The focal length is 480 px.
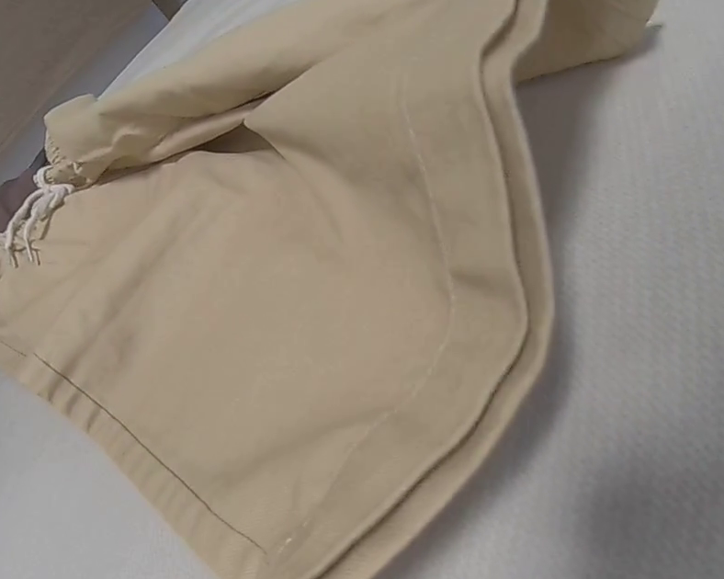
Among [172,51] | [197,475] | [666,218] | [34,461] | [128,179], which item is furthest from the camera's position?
[172,51]

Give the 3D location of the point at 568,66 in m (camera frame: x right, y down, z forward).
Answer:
(0.070, -0.074, 0.152)

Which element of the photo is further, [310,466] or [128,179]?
[128,179]

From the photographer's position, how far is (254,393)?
134 millimetres

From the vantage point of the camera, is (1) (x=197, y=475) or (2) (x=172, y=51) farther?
(2) (x=172, y=51)

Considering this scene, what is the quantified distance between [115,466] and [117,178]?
25.0cm

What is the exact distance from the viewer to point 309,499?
0.101m

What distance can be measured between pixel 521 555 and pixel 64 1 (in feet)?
4.557

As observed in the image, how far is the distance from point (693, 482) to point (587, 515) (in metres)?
0.019

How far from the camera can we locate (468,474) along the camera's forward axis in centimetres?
8.5

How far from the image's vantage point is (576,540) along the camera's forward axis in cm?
7.5

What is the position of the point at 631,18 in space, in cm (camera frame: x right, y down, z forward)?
(8.7, -8.6, 13.6)

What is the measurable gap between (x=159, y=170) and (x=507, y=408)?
0.886ft

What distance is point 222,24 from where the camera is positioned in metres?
0.578

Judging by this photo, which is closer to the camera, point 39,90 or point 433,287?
point 433,287

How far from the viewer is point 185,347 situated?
16.8cm

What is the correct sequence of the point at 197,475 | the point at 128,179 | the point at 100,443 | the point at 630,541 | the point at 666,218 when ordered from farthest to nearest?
1. the point at 128,179
2. the point at 100,443
3. the point at 197,475
4. the point at 666,218
5. the point at 630,541

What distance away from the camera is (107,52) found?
1.058 m

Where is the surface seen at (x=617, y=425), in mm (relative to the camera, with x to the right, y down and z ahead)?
(49, 24, 84)

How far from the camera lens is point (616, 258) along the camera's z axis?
105 mm

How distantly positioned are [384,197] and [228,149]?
0.145m

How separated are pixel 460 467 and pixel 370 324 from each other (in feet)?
0.166

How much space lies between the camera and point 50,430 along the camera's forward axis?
19.4 centimetres
